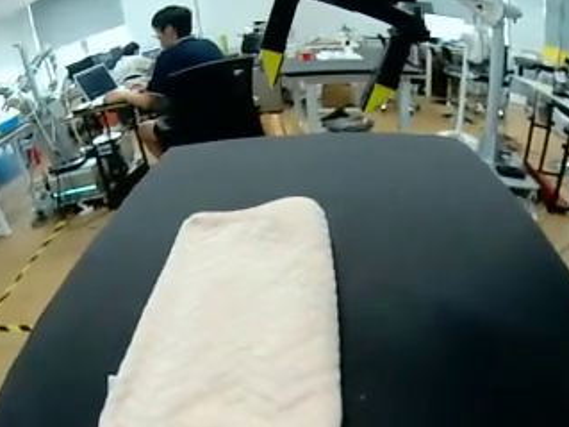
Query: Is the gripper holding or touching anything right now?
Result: No, nothing
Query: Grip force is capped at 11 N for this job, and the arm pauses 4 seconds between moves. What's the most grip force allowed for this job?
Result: 11 N
Query: So which is further, the spot at pixel <257, 197> or the spot at pixel <405, 343>?
Result: spot at pixel <257, 197>
Query: How far is the spot at pixel <468, 226> from where the picture was taken? In centimeters, please. Leave out the unit.
Result: 48.3
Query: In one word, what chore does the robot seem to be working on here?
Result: Folding
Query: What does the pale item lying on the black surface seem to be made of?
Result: It seems to be made of soft, fluffy fabric.
Query: I'd like to know the distance between the spot at pixel <468, 226> and the towel at <236, 343>. In centimeters, please. Leave out the unit.
Result: 36.3
Query: How far off is the towel at <236, 343> from whoever took this picture? In centimeters, please. Leave out the unit.
Result: 29.3
